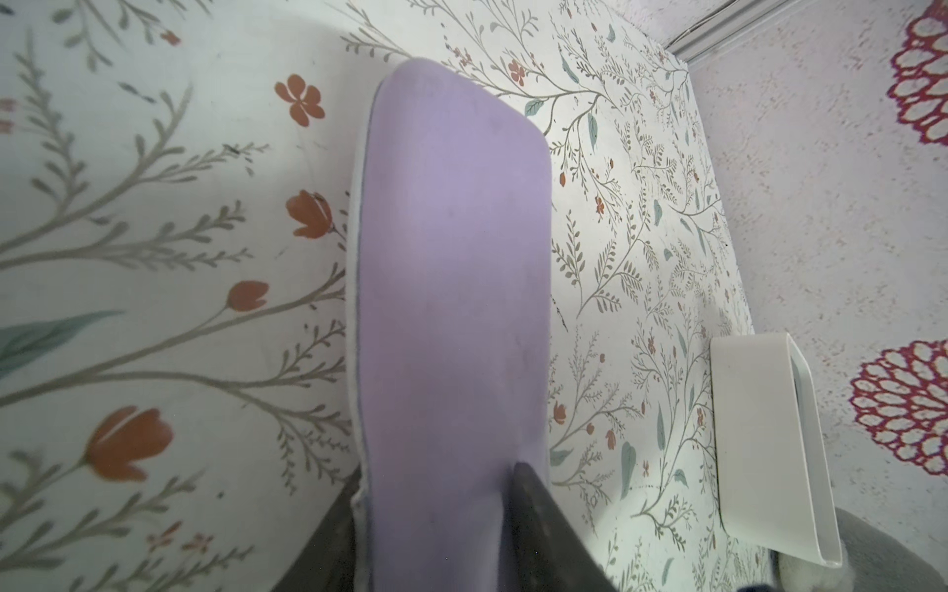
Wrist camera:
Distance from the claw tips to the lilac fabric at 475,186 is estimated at 9 cm.
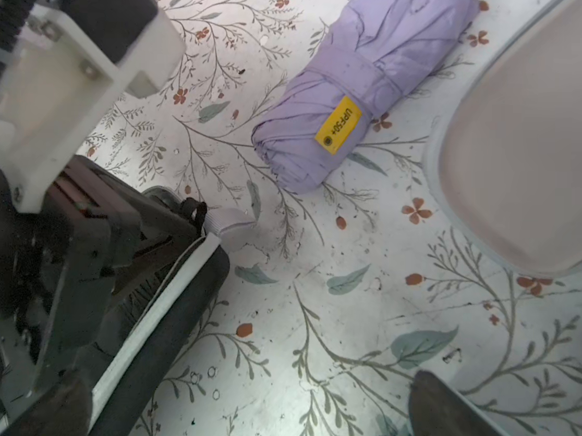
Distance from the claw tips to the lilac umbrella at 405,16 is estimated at 20 cm.
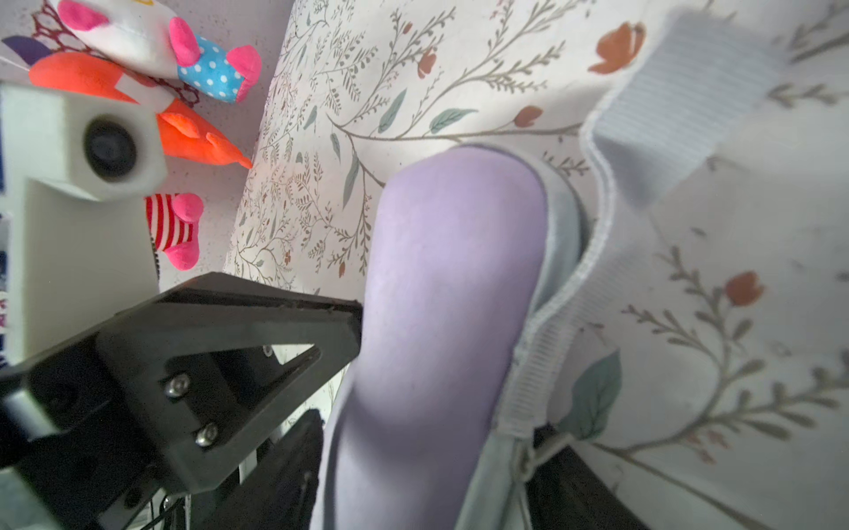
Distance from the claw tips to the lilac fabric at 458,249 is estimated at 6 cm.
